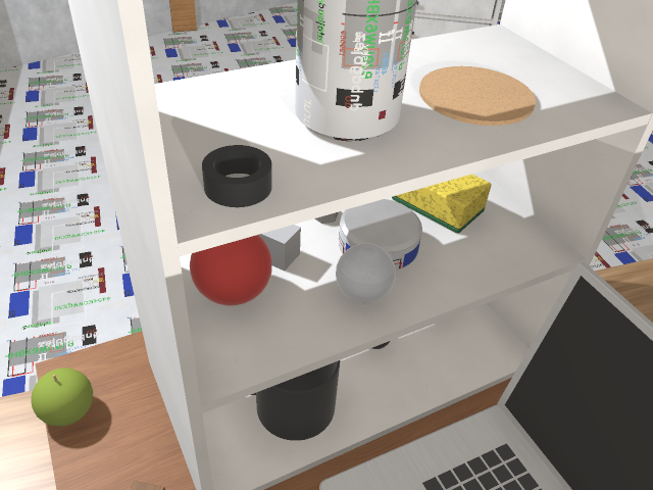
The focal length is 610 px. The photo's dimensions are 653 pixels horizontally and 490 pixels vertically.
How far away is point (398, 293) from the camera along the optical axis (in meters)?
0.602

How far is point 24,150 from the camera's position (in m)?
2.145

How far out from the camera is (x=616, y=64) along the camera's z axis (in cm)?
55.8

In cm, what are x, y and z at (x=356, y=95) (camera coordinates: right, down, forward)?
(2.2, -10.9, 44.6)

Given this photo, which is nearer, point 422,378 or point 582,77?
point 582,77

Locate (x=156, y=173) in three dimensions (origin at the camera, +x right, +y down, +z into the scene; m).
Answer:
(-0.094, -0.040, 0.340)

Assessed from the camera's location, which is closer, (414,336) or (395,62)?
(395,62)

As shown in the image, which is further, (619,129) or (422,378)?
(422,378)

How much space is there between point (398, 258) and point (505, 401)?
0.236 metres

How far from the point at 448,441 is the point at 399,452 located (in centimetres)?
5.8

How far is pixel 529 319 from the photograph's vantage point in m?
0.768

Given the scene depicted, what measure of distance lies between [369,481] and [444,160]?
359 mm

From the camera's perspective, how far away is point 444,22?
214.9 centimetres

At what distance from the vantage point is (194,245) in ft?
1.269

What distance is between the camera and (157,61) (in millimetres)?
2709

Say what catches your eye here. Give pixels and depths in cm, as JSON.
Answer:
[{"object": "sponge", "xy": [449, 201], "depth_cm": 65.9}, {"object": "coaster", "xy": [476, 95], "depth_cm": 53.8}, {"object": "can", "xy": [383, 230], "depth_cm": 61.9}]

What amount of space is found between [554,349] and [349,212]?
254 millimetres

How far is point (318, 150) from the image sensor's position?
46.6 cm
